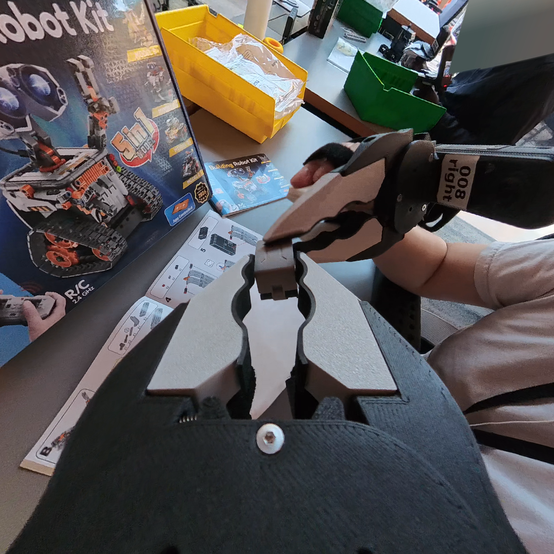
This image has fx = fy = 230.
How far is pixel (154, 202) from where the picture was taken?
294 millimeters
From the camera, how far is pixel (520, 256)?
322 millimeters
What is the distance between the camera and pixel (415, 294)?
442 millimeters
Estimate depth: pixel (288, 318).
326 millimeters
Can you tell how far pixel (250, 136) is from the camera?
537 millimeters
